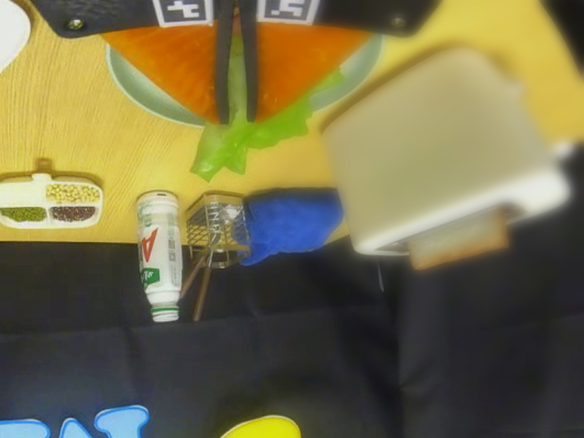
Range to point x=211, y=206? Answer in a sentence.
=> That's 53.2 cm.
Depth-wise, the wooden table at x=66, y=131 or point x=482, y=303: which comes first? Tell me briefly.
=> Should be the wooden table at x=66, y=131.
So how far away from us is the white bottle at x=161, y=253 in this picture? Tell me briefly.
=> About 46.2 cm from the camera.
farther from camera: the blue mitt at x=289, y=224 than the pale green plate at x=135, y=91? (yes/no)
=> Yes
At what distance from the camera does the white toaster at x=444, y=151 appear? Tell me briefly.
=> Maybe 27.4 cm.
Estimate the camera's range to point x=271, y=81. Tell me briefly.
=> 11.5 cm.
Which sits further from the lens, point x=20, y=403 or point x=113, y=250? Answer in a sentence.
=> It's point x=113, y=250.
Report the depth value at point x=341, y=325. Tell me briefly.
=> Approximately 97.1 cm.
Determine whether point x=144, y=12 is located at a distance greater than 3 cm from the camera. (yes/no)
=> Yes
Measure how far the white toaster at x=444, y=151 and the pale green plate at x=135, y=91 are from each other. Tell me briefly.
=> Around 25.5 cm, point to point.
